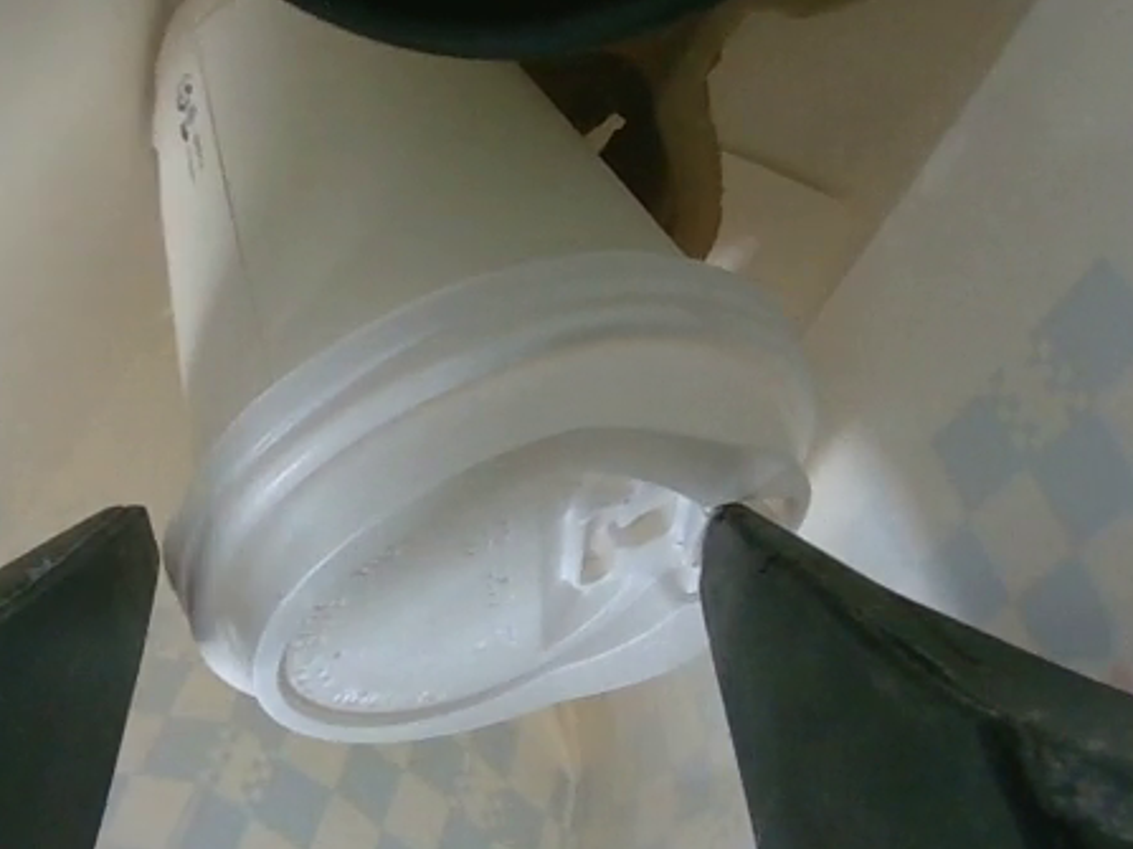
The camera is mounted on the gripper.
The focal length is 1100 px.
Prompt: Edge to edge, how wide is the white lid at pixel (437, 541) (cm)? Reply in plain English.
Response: The physical width of the white lid at pixel (437, 541) comes out to 8.2cm.

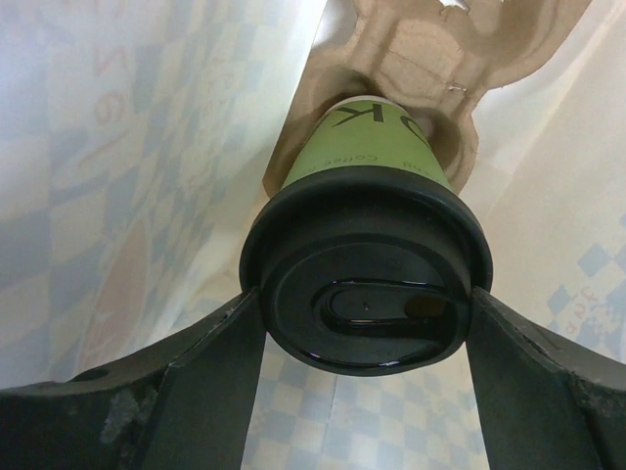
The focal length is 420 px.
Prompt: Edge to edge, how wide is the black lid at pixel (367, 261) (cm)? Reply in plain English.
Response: The physical width of the black lid at pixel (367, 261) comes out to 8.5cm.

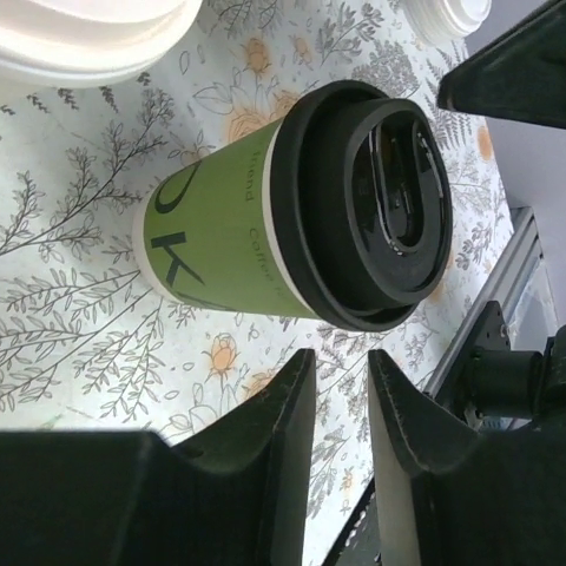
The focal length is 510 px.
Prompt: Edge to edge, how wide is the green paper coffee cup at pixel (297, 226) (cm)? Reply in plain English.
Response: The physical width of the green paper coffee cup at pixel (297, 226) comes out to 7.7cm.

